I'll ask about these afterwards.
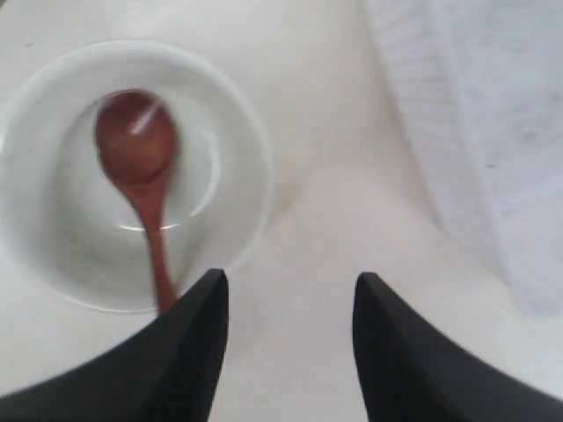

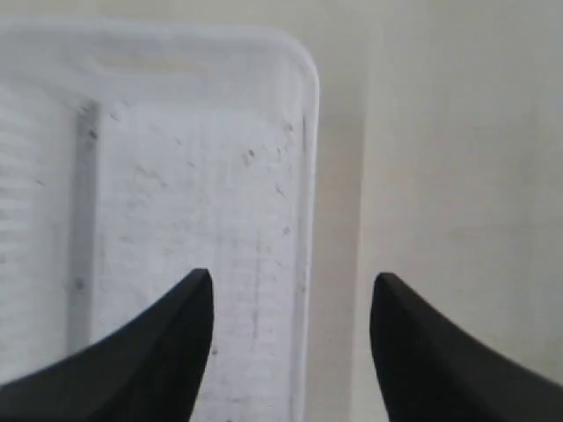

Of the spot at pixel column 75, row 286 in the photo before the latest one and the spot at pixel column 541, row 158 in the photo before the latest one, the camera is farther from the spot at pixel column 541, row 158 in the photo before the latest one.
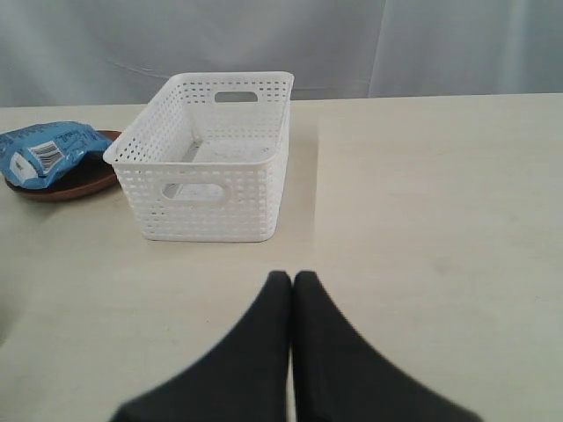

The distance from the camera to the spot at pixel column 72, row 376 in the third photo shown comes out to 30 centimeters.
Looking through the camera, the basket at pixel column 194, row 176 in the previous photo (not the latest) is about 25 centimeters away.
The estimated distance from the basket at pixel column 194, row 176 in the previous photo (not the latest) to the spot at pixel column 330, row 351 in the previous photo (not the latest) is 13 centimeters.
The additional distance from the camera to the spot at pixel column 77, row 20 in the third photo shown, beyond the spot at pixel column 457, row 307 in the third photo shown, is 51 centimeters.
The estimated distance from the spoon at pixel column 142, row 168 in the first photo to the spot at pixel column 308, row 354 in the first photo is 17 centimeters.
